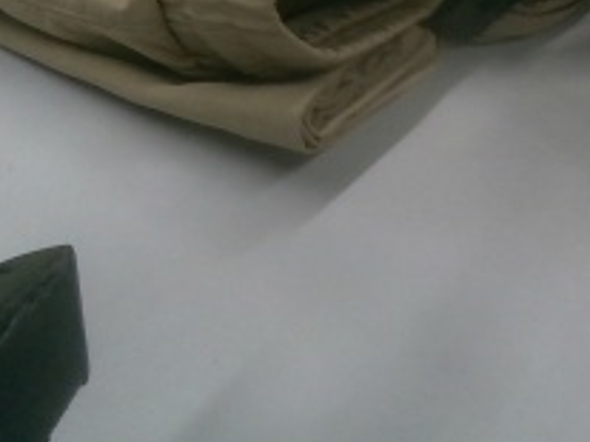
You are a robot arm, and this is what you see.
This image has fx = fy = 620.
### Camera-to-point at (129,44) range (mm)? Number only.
183

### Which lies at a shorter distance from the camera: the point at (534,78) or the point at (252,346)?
point at (252,346)

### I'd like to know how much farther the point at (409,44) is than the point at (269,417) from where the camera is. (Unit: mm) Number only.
70

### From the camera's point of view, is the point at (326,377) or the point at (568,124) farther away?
point at (568,124)

